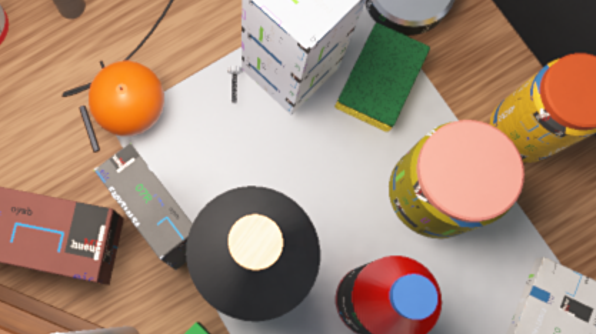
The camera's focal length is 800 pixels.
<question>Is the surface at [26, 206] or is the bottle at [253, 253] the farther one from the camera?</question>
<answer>The surface at [26, 206].</answer>
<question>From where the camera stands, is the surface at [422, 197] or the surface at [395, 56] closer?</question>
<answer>The surface at [422, 197].</answer>
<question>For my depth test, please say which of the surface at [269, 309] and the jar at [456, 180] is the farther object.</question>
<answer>The jar at [456, 180].</answer>
